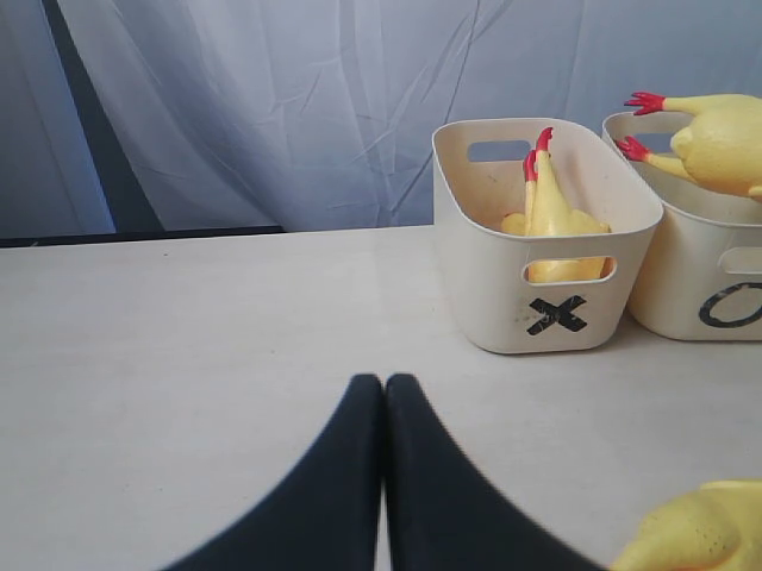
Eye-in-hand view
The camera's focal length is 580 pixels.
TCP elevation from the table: 0.304 m.
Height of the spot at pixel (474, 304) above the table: 0.054 m.
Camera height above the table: 0.399 m.
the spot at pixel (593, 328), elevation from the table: 0.033 m.
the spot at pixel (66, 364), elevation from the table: 0.000 m.
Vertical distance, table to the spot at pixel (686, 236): 0.124 m.
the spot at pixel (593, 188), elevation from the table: 0.099 m.
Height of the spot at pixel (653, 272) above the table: 0.074 m.
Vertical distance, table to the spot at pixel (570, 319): 0.049 m.
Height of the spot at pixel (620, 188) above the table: 0.125 m.
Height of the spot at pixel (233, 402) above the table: 0.000 m.
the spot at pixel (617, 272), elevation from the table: 0.102 m.
